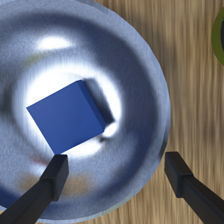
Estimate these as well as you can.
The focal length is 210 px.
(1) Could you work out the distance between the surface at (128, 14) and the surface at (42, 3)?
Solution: 6.4 centimetres.
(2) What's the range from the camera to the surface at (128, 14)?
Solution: 15.7 centimetres.
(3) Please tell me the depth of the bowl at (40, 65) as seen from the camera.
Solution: 16.1 centimetres.
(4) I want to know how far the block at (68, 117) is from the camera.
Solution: 14.6 centimetres.
